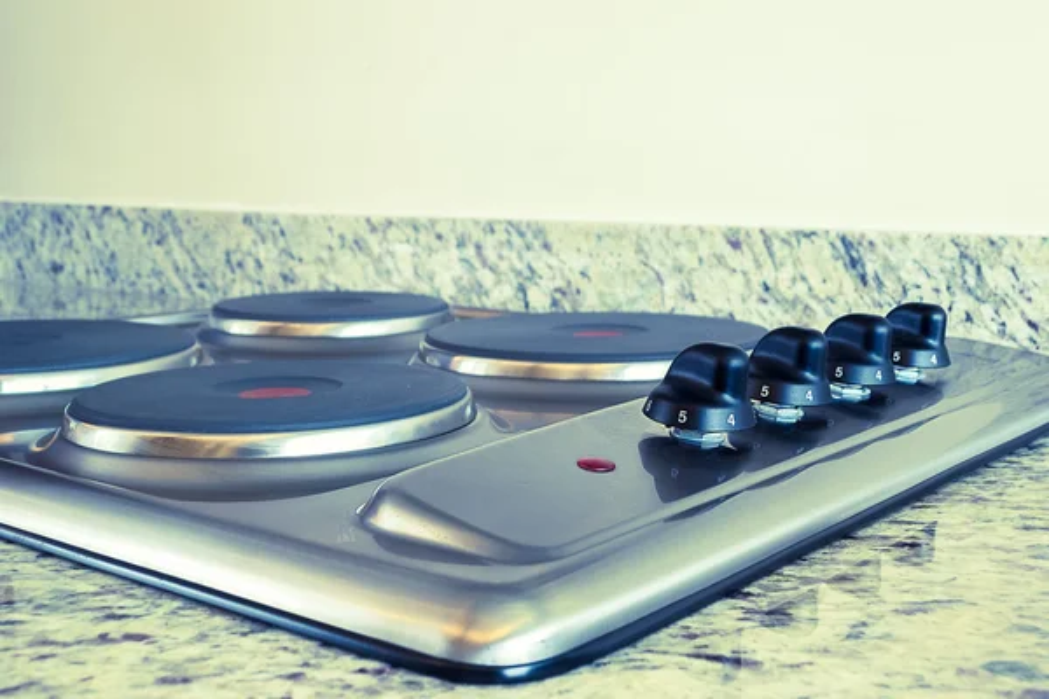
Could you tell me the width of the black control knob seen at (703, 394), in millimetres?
39 mm or so.
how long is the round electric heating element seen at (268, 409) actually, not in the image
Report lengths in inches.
close to 6.2 in
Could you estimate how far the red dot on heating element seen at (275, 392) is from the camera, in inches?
It's roughly 32.3 in from the lens.
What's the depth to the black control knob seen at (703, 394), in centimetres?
It's 72.0 cm away.
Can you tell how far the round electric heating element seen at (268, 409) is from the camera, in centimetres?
Close to 77.0 cm.
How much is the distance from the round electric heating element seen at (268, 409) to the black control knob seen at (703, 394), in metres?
They're about 0.171 m apart.
